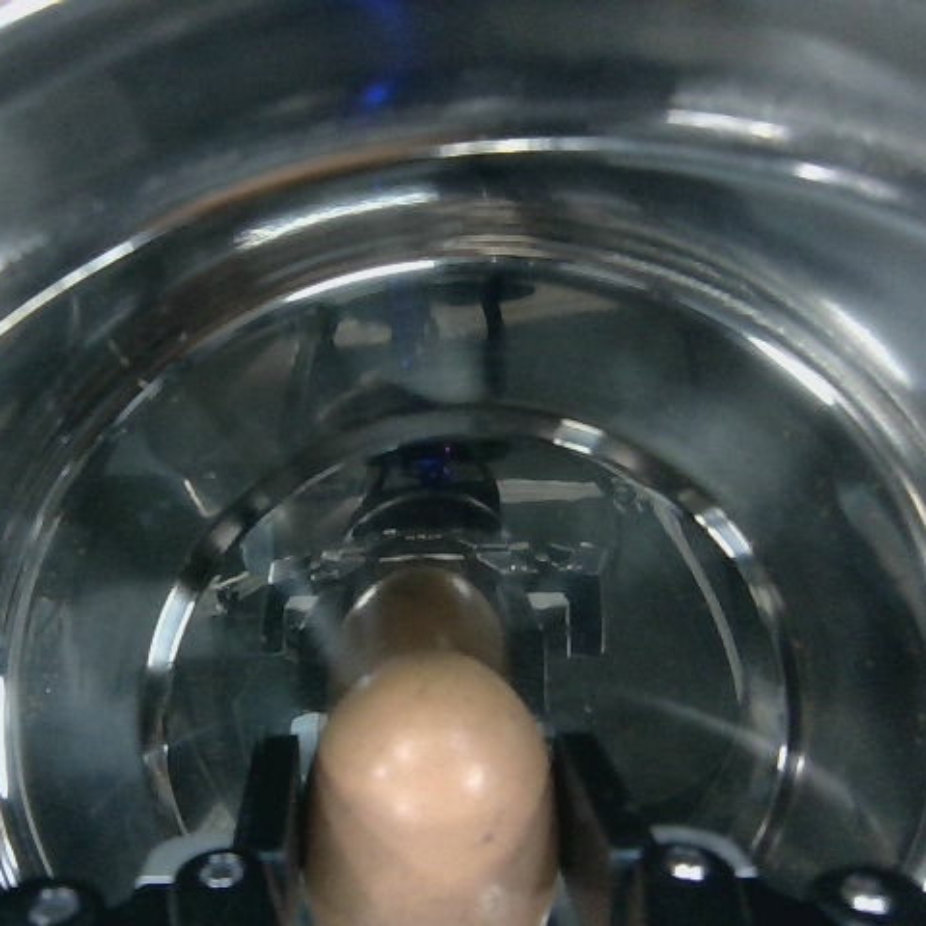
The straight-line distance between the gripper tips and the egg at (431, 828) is 1.5 in.
